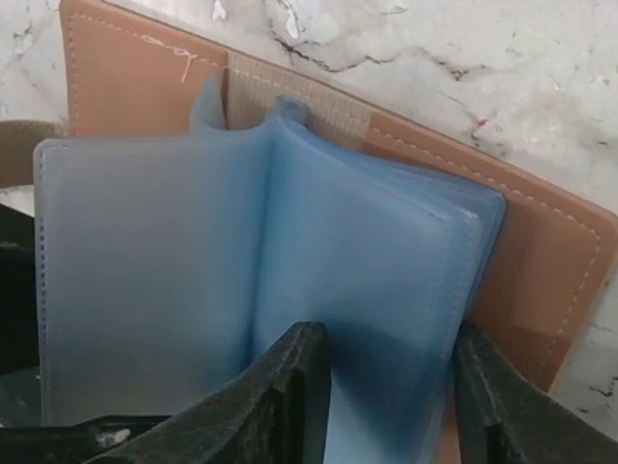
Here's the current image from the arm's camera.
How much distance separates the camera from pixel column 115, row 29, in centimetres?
It's 19.2 cm away.

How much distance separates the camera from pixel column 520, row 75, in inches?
The camera is 4.9 in from pixel column 520, row 75.

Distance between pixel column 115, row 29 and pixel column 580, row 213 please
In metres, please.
I'd say 0.135 m.

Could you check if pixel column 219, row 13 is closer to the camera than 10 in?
yep

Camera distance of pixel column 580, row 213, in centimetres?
I'd say 12.3 cm.

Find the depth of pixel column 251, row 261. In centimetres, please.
The camera is 15.5 cm from pixel column 251, row 261.

